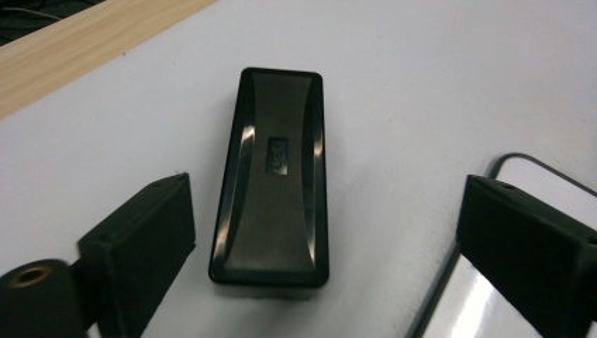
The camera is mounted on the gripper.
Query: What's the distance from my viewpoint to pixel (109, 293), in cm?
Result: 6.1 cm
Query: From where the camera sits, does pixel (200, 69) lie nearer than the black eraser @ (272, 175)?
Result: no
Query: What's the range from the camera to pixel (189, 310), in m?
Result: 0.139 m
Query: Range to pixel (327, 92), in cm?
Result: 21.8 cm
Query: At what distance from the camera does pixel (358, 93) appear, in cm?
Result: 22.0 cm
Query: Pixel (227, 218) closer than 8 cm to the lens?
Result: no
